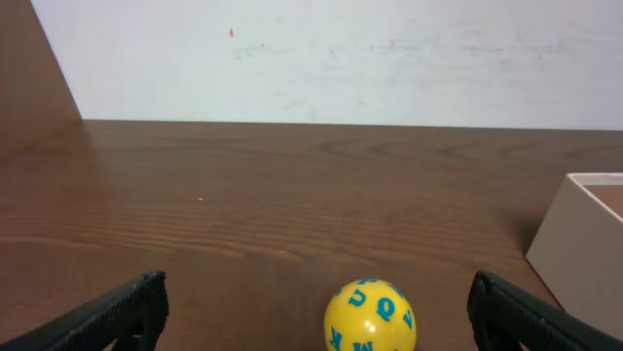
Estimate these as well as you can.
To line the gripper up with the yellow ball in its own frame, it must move 9.8 cm down.
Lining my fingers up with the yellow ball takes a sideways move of 3.6 cm to the right.
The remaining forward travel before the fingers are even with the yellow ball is 7.2 cm.
